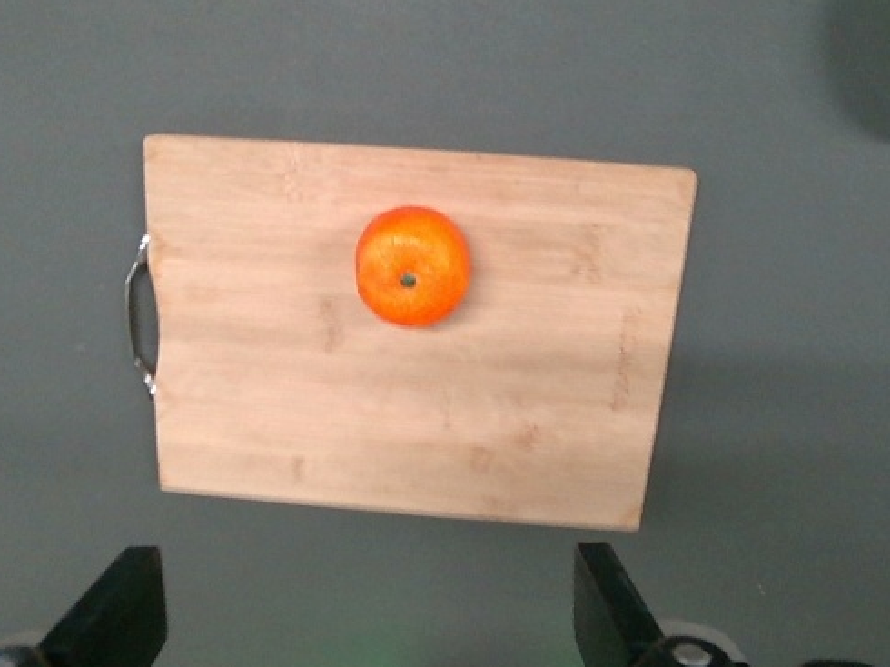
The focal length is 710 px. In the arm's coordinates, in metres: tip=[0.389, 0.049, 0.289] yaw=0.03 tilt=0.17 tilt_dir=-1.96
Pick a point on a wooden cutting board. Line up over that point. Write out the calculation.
Wooden cutting board: pixel (513, 408)
Where the gripper would land: (432, 308)
Gap right in the picture ≈ 0.053 m
Gap up in the picture ≈ -0.065 m
Picture right, in the arm's axes = (cos(yaw), sin(yaw)) = (cos(0.03), sin(0.03)) = (1.000, 0.030)
Picture up, in the arm's axes = (-sin(yaw), cos(yaw)) = (-0.030, 1.000)
Move = gap right × picture right + gap up × picture up = 0.053 × (1.000, 0.030) + (-0.065) × (-0.030, 1.000) = (0.055, -0.063) m
Target = tip + move = (0.389, 0.049) + (0.055, -0.063) = (0.444, -0.014) m
Length of the move = √(0.055² + (-0.063)²) = 0.084 m
Lined up already (within 0.02 m)? 0.084 ≥ 0.02, so no
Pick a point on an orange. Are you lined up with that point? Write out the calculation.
Orange: pixel (413, 260)
Where the gripper would land: (432, 308)
Gap right in the picture ≈ -0.006 m
Gap up in the picture ≈ 0.041 m
Picture right, in the arm's axes = (cos(yaw), sin(yaw)) = (cos(0.03), sin(0.03)) = (1.000, 0.030)
Picture up, in the arm's axes = (-sin(yaw), cos(yaw)) = (-0.030, 1.000)
Move = gap right × picture right + gap up × picture up = -0.006 × (1.000, 0.030) + 0.041 × (-0.030, 1.000) = (-0.007, 0.041) m
Target = tip + move = (0.389, 0.049) + (-0.007, 0.041) = (0.382, 0.090) m
Length of the move = √((-0.007)² + 0.041²) = 0.042 m
Lined up (within 0.02 m)? 0.042 ≥ 0.02, so no
